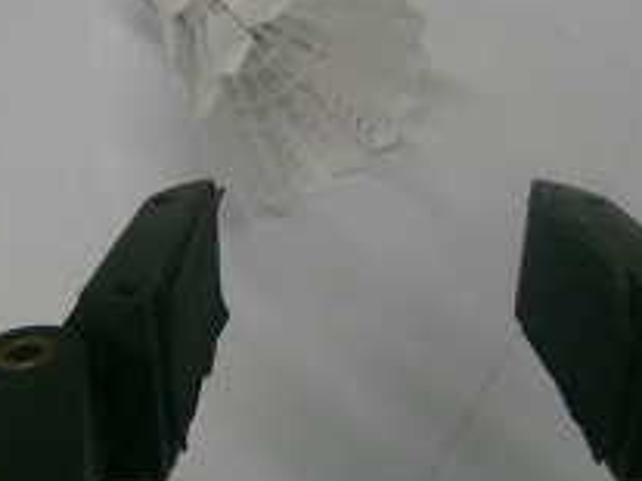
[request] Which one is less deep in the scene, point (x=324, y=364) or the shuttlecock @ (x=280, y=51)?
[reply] point (x=324, y=364)
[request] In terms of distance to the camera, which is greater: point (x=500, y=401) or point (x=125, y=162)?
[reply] point (x=125, y=162)
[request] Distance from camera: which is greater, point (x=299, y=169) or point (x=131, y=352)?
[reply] point (x=299, y=169)
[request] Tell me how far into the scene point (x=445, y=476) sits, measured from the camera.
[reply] about 155 mm
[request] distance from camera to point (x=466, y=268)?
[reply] about 175 mm
